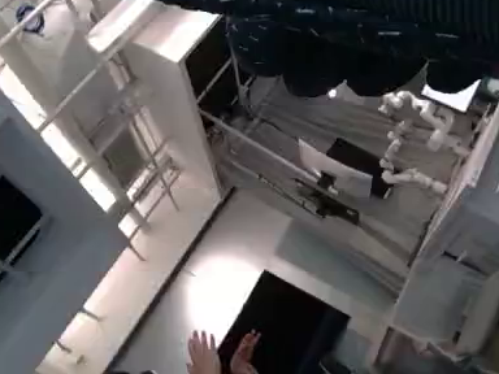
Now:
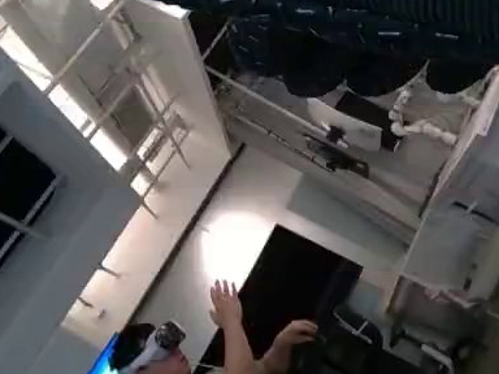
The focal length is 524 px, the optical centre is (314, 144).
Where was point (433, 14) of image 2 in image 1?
on the gripper
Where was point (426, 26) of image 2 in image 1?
on the gripper
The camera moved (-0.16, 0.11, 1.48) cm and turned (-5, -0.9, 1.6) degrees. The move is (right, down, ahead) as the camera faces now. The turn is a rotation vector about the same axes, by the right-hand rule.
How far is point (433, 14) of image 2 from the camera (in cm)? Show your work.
In image 1: it moves with the camera, so can't triangulate
Estimated depth ≈ 7.4 cm
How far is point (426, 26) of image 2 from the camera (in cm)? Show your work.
In image 1: it moves with the camera, so can't triangulate
Estimated depth ≈ 7.6 cm
